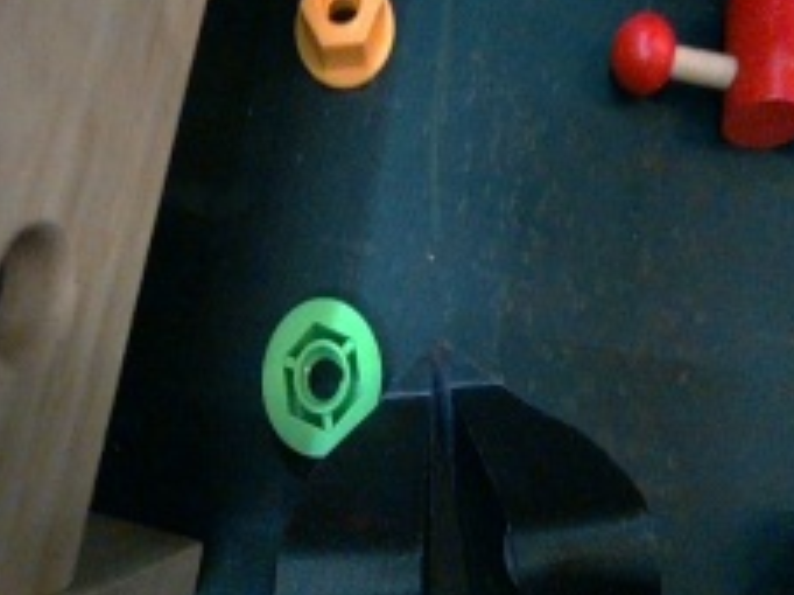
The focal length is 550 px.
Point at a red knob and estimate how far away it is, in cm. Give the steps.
Position in the image: (641, 57)
Opposite edges: (613, 54), (673, 54)
Size in pixels = 673 - 613 = 60 px
True size ≈ 1.8 cm
Distance = focal length × true size / size in pixels = 550 × 1.8 / 60 = 16.5 cm
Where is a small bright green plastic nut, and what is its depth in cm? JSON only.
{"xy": [323, 376], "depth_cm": 16.8}
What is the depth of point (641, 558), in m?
0.071
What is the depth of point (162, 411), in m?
0.169
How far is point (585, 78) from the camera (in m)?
0.188
